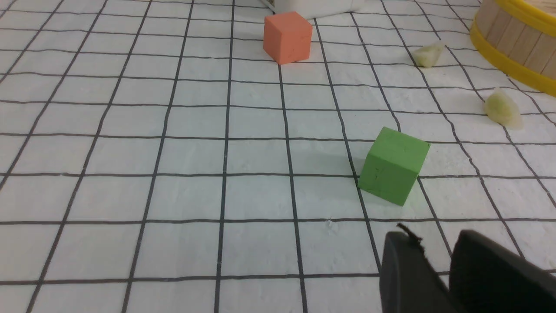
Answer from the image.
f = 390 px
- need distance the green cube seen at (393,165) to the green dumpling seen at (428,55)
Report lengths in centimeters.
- 22.1 cm
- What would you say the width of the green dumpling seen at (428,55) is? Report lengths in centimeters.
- 2.5 cm
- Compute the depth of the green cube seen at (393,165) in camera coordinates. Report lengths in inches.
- 10.2 in
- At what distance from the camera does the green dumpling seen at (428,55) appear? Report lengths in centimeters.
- 42.6 cm
